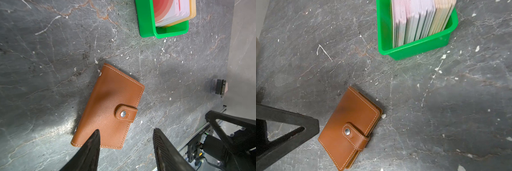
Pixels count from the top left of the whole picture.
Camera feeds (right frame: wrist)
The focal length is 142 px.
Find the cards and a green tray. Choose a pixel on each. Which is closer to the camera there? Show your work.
Cards: pixel (420, 8), depth ≈ 16.2 cm
Green tray: pixel (422, 47), depth ≈ 18.9 cm
Compare the depths: 16.2 < 18.9
Answer: cards
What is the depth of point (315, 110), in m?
0.29
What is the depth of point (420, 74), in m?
0.20
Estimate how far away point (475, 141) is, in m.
0.16
